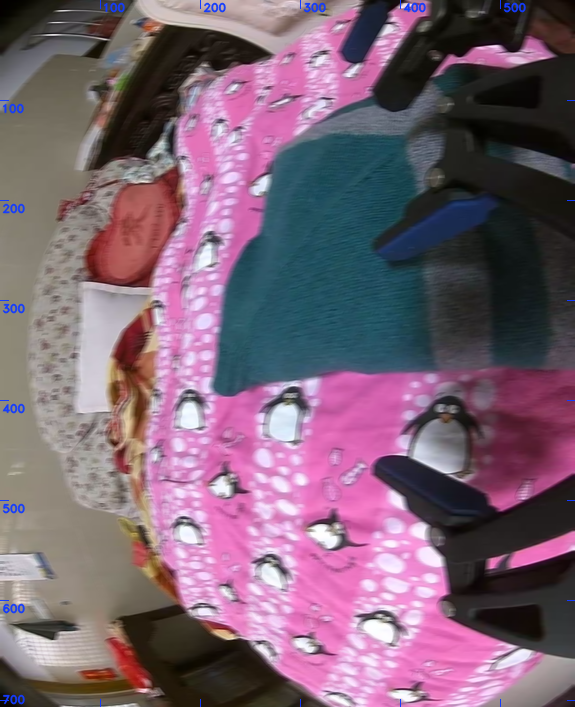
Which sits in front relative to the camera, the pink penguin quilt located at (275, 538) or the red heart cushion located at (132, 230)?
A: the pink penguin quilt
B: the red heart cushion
A
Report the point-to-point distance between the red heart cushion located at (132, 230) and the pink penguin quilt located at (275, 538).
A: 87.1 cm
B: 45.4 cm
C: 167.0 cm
A
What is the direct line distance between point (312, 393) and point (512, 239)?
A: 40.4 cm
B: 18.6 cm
B
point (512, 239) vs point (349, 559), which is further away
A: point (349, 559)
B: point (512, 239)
A
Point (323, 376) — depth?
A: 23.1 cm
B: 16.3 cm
A
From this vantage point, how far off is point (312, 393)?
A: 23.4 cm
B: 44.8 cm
A
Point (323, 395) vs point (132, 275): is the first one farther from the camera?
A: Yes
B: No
B
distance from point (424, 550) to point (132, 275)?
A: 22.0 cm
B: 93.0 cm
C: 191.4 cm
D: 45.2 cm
B
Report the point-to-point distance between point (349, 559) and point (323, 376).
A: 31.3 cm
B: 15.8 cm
B
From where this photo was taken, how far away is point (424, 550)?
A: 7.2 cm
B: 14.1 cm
B
